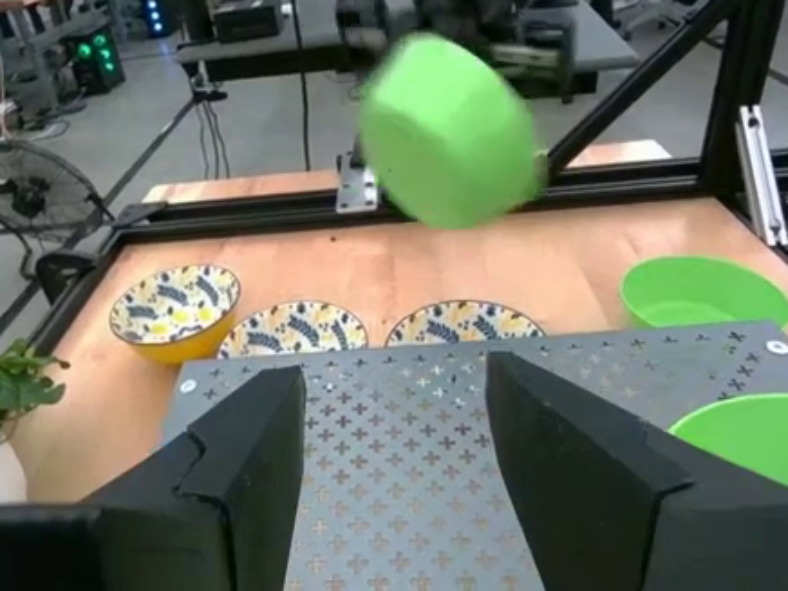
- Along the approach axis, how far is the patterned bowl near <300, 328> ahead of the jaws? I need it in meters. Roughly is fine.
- That'd be 0.39 m.
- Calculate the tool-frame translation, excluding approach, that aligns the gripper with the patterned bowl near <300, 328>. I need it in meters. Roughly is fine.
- You'd move 0.04 m left and 0.17 m down.
